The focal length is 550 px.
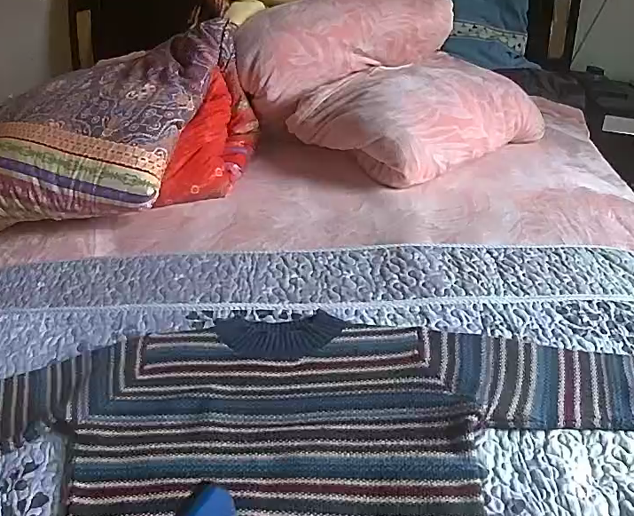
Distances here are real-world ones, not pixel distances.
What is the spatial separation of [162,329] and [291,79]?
2.223 ft

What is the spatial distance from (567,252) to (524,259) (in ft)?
0.324

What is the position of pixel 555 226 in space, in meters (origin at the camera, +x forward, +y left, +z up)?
(1.028, -0.475, 0.073)

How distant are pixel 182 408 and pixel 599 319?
0.653 m

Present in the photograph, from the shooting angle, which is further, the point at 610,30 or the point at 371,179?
the point at 610,30

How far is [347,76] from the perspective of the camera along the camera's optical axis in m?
1.265

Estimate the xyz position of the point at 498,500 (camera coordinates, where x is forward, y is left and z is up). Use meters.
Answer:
(0.551, -0.199, -0.275)

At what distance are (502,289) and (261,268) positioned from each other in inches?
16.37

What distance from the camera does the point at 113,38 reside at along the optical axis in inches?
75.14

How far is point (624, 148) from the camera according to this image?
169.3cm

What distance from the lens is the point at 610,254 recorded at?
94.0cm

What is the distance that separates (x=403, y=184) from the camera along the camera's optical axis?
114.3cm

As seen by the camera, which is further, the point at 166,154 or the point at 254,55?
the point at 254,55

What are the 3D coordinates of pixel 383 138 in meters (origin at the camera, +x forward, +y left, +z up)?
(1.103, -0.128, 0.245)

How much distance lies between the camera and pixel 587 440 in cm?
60.1

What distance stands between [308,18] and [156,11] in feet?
3.031

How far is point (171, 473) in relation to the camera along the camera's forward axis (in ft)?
2.021

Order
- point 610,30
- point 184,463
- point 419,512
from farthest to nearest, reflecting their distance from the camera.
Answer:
point 610,30 > point 184,463 > point 419,512

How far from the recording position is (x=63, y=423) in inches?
27.38

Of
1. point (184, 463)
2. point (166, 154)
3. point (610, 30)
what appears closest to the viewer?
point (184, 463)

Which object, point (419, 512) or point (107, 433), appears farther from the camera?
point (107, 433)

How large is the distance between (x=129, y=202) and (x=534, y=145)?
1008 millimetres

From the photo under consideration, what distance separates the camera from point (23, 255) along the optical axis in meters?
1.071
